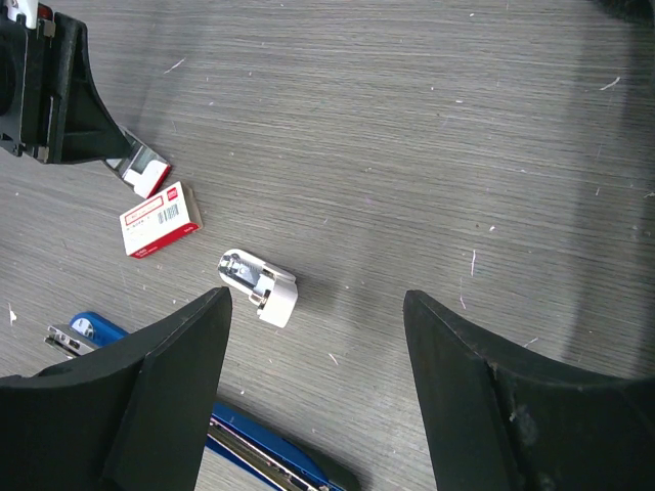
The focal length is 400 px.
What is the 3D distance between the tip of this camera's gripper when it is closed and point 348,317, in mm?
136

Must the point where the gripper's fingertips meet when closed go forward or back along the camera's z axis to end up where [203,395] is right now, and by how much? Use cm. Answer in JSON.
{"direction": "back", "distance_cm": 3.2}

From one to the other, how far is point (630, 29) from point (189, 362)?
1.019 feet

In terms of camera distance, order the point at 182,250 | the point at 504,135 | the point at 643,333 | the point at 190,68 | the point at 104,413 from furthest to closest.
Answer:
1. the point at 190,68
2. the point at 182,250
3. the point at 504,135
4. the point at 643,333
5. the point at 104,413

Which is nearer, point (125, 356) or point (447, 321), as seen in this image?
point (125, 356)

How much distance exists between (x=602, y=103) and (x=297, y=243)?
0.216m

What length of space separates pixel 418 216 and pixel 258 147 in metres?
0.140

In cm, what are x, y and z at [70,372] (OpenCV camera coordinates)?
(-4.5, 2.2, 7.2)

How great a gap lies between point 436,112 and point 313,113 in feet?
0.304

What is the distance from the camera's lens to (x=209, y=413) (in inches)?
4.87

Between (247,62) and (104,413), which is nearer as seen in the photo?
(104,413)

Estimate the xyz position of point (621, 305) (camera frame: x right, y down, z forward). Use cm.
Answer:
(17.1, 3.2, 22.7)

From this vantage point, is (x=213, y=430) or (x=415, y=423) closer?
(x=415, y=423)

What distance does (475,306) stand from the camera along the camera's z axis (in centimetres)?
25.4

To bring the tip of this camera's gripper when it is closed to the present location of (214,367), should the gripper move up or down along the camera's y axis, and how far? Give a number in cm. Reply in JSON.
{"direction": "down", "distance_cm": 2.0}

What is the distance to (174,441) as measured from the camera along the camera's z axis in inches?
3.76

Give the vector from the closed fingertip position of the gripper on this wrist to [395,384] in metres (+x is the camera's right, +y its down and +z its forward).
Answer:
(0.051, 0.070, 0.114)

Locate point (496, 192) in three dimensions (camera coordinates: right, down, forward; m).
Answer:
(0.113, -0.037, 0.258)

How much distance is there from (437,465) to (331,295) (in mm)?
180

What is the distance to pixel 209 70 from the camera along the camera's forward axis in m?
0.352

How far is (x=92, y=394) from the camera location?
62 millimetres

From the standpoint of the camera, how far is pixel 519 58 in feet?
0.867

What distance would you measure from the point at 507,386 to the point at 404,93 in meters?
0.260

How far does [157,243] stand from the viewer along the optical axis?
33.1 centimetres

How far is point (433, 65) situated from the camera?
0.284 meters

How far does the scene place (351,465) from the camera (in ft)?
0.873

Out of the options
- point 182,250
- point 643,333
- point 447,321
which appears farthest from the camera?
point 182,250
